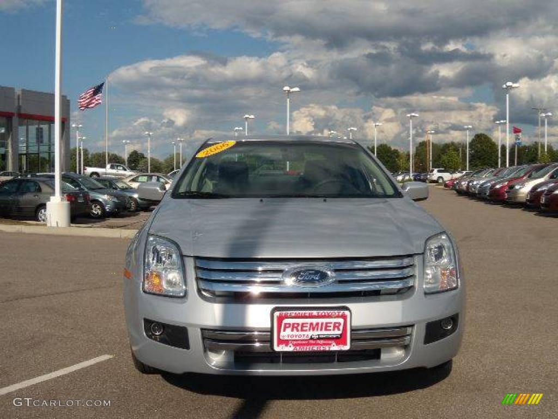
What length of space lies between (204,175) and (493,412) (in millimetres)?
2664

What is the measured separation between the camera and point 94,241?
13.1m

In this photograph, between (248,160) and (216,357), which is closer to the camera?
(216,357)

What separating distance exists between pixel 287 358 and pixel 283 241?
0.61m

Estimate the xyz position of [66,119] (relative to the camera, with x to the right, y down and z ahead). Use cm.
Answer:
(-1586, -670, 4912)

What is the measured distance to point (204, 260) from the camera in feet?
11.5

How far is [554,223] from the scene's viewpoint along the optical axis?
1692cm

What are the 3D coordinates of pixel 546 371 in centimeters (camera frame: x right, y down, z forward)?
(175, 106, 430)

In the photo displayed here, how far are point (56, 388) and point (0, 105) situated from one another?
42367 millimetres

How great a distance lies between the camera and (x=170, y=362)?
3.51m

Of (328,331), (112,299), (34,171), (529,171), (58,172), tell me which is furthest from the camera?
(34,171)

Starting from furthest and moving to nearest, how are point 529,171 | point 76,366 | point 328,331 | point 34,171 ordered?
point 34,171 > point 529,171 > point 76,366 > point 328,331

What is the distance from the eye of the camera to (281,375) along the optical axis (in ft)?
11.0

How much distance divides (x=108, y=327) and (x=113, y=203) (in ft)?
48.5

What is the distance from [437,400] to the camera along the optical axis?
375cm

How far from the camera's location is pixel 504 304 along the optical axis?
21.3 feet

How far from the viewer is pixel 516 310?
6250mm

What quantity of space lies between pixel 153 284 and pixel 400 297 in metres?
1.33

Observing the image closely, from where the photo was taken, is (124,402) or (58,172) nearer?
(124,402)

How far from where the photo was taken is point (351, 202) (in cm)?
443

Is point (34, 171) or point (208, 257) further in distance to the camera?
point (34, 171)

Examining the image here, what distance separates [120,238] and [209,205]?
32.1 feet

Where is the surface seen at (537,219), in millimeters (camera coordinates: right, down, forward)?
(7333, 271, 18688)
